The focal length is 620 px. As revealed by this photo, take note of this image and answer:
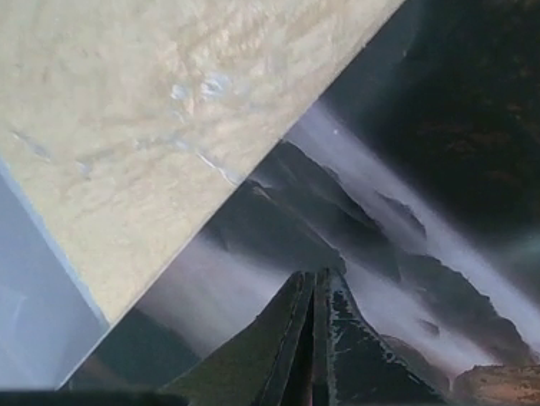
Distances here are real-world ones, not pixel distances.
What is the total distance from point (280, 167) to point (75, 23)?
0.06m

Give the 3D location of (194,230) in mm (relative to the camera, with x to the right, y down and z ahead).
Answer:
(-21, 8, 182)

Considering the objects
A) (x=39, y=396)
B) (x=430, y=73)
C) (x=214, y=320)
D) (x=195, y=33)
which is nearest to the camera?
(x=39, y=396)

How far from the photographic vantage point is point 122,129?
173mm

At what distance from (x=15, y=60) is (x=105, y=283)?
76 mm

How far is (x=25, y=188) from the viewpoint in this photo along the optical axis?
20.2cm

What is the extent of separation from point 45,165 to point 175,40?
0.07m

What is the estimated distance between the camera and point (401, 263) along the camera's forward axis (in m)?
0.16

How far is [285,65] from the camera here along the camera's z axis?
142 mm

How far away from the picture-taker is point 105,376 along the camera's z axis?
9.51 inches

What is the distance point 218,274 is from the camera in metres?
0.19

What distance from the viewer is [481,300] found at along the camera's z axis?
15.2 cm

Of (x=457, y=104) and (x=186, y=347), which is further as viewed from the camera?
(x=186, y=347)

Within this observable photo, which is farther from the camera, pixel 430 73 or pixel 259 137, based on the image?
pixel 259 137

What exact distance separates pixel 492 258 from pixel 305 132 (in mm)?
54

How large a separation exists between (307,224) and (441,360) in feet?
0.18

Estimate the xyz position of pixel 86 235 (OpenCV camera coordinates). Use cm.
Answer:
(-5.7, 1.0, 20.4)

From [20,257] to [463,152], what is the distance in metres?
0.18

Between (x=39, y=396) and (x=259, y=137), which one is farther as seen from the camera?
(x=259, y=137)

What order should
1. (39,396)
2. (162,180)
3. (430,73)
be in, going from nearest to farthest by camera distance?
(39,396) → (430,73) → (162,180)

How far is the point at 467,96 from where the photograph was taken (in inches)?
4.95

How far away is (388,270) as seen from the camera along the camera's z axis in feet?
0.52

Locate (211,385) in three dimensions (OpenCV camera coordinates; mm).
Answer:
(-7, 23, 80)
